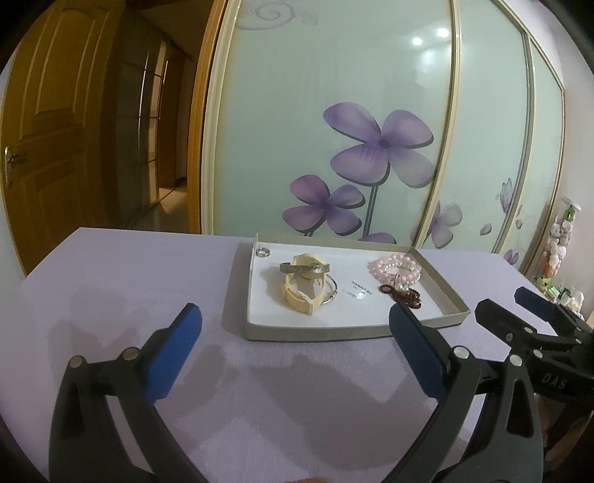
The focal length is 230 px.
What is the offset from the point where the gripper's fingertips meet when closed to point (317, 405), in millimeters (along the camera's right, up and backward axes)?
(18, -101, -24)

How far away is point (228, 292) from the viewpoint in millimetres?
267

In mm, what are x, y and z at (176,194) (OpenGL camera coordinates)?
(-1667, 666, -2821)

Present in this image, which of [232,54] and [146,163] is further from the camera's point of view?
[146,163]

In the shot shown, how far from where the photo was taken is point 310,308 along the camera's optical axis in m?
0.244

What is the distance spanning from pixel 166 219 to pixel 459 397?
2.558 metres

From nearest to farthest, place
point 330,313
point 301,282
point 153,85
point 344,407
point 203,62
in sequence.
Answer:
point 344,407, point 330,313, point 301,282, point 203,62, point 153,85

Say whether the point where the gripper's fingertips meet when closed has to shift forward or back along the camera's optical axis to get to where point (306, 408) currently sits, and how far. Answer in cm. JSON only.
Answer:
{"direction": "forward", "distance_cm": 2.1}

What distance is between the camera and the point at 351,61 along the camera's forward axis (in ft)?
1.691

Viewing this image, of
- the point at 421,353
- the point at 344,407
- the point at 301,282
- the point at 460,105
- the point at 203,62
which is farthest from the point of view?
the point at 460,105

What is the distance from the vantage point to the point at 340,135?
634 mm

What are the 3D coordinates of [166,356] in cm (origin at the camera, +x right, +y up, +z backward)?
(-4.9, -4.3, -6.9)

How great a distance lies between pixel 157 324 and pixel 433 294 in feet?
1.252

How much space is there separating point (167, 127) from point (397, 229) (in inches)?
120.32

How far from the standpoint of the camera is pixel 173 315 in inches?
8.45

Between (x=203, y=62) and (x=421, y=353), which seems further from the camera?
(x=203, y=62)

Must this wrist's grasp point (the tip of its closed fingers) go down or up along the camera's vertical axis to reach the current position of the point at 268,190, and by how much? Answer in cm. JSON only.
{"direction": "up", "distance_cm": 19.5}

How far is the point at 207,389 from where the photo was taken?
151 mm

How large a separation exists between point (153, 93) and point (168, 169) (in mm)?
1251

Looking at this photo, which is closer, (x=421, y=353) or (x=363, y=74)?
(x=421, y=353)

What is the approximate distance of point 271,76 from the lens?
1.711ft

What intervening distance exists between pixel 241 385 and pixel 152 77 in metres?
2.697

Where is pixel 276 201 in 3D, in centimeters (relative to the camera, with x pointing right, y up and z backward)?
(-6.4, 13.0, -71.2)

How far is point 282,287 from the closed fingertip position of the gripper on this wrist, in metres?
0.137

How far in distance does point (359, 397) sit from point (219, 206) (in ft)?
2.162

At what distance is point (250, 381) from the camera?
0.168m

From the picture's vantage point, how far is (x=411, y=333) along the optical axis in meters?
0.086
